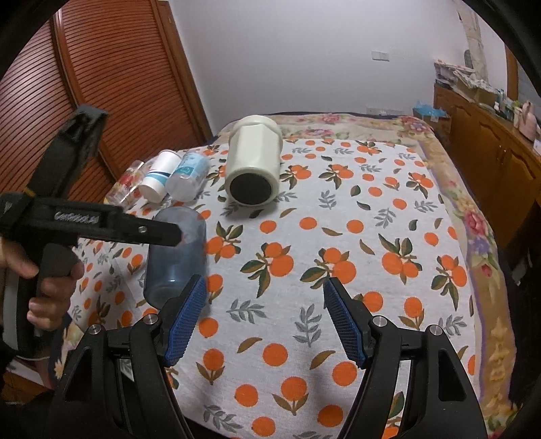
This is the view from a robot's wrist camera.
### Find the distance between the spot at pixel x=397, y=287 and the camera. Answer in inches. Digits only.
6

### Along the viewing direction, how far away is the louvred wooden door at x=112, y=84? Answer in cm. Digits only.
61

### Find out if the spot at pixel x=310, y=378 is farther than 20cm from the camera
no

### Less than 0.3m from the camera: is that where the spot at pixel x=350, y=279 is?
yes

